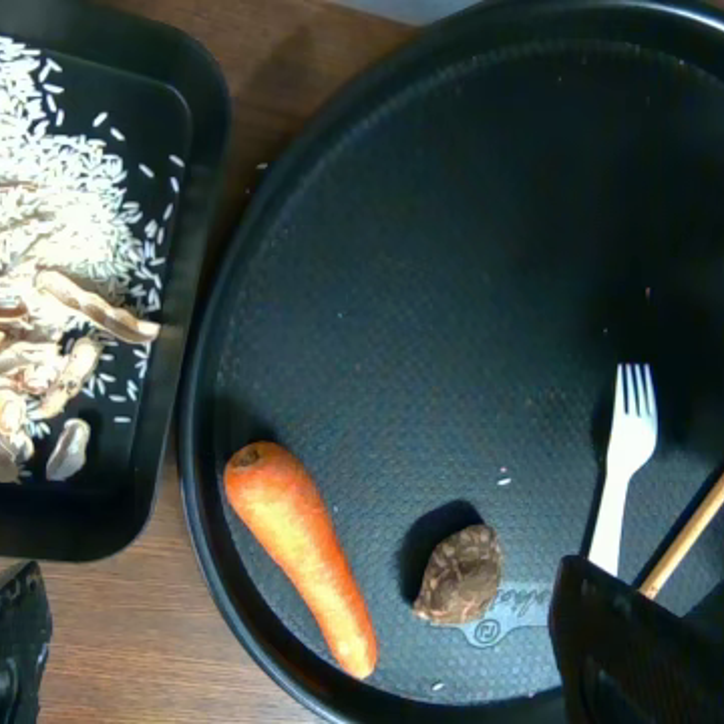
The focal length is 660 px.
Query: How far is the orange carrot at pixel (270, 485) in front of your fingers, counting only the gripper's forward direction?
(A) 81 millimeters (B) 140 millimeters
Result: B
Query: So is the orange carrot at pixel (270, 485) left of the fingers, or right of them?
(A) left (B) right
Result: A
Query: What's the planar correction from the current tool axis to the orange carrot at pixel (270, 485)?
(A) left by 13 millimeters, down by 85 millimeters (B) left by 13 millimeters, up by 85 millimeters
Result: A
